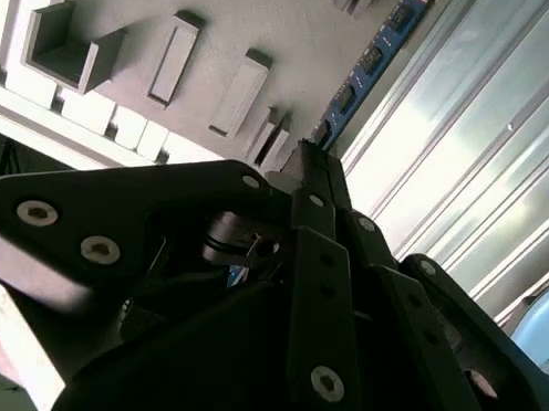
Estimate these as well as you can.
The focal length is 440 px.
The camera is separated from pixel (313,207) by 122 mm.
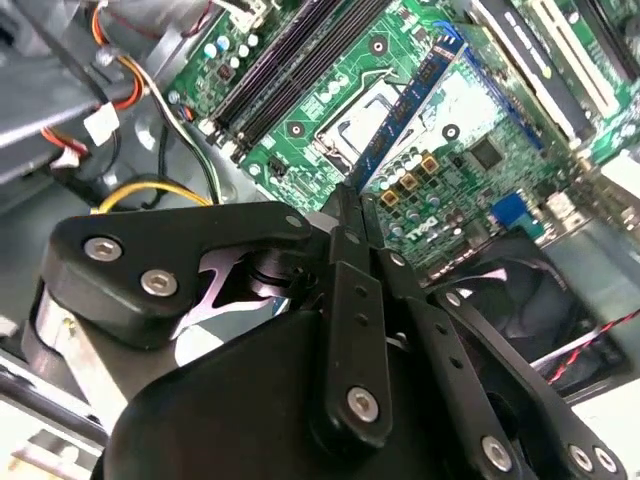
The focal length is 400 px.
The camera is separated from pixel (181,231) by 91 mm.
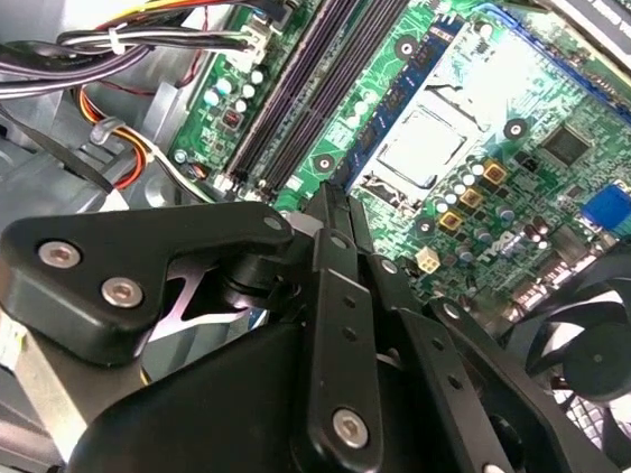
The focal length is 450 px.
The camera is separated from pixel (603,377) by 195 mm.
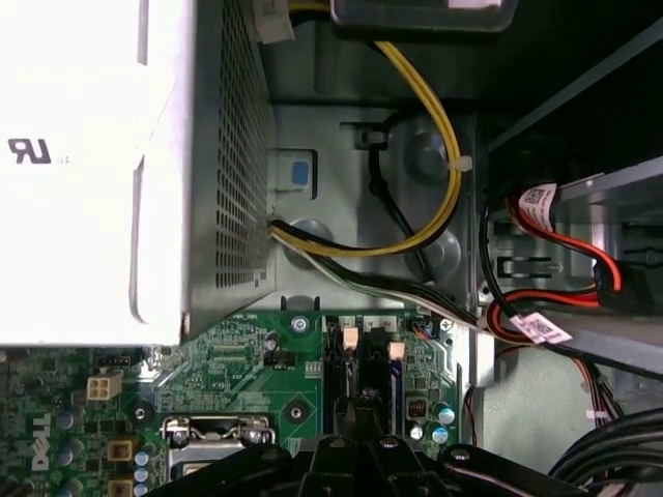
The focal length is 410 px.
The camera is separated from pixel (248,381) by 202 mm.
